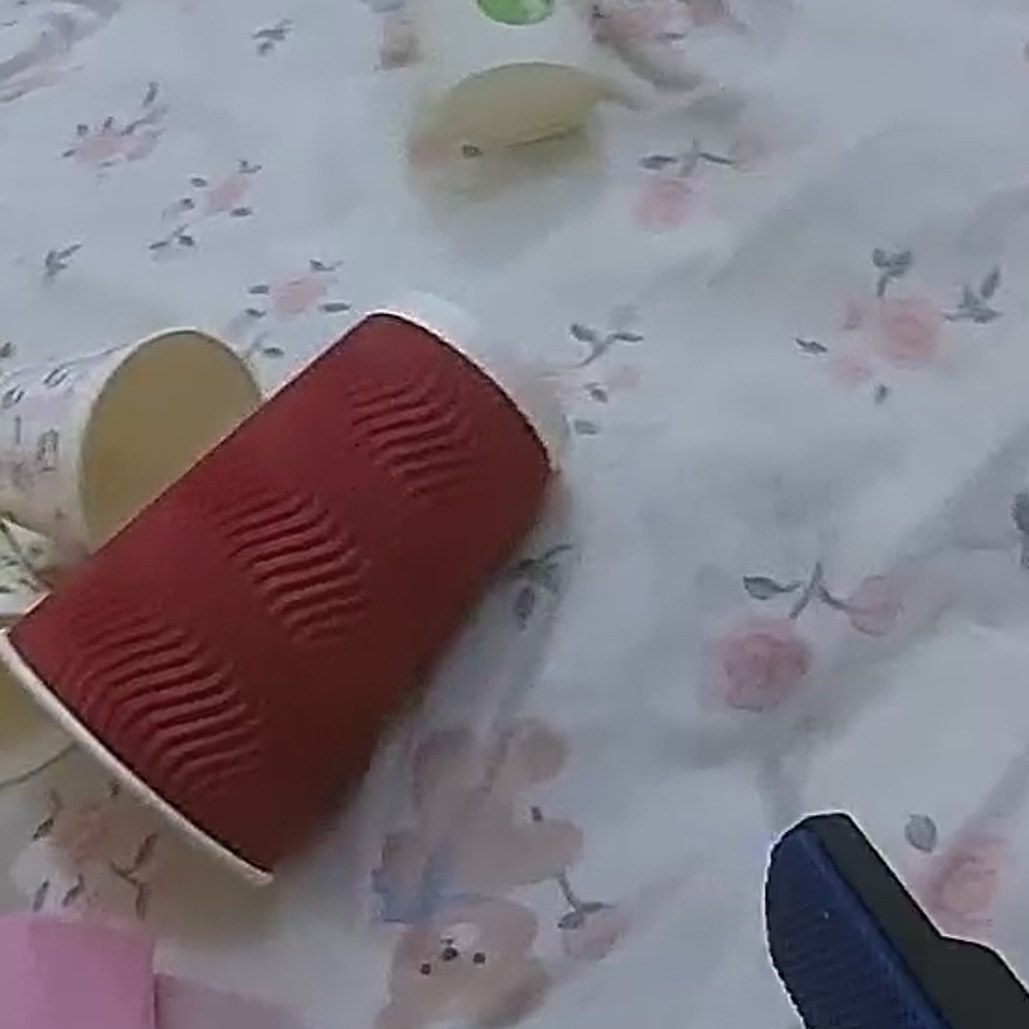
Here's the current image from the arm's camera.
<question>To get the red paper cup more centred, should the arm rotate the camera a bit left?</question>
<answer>Yes.</answer>
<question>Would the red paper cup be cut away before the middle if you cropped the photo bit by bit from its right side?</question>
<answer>No.</answer>
